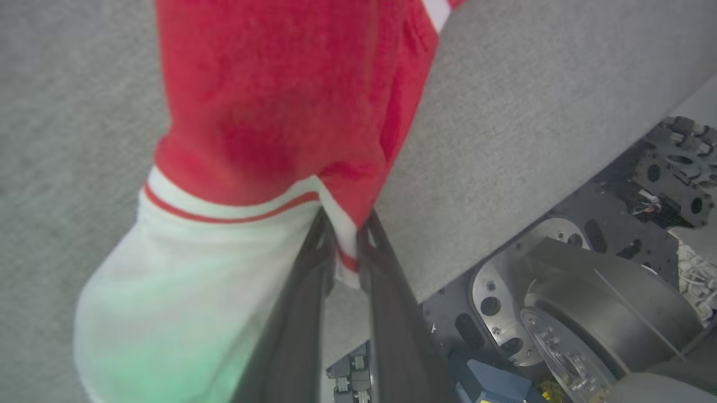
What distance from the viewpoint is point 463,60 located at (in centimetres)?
11.3

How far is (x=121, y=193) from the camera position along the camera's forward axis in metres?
0.09

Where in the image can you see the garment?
(269, 101)

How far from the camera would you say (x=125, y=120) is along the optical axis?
0.09 meters

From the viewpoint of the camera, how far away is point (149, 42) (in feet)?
0.28

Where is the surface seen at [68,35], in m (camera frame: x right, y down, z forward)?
(-0.087, -0.047, 0.076)

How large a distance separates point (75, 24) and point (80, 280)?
0.09 metres

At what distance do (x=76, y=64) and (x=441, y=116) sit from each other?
0.13 meters

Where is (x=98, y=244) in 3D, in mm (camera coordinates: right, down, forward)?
(-92, 19, 93)

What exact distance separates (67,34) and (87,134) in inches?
1.19

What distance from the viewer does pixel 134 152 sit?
91 millimetres

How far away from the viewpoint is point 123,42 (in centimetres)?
8.1

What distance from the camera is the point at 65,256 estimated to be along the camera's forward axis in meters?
0.09

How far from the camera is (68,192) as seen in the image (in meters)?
0.09

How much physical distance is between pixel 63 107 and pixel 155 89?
0.03m
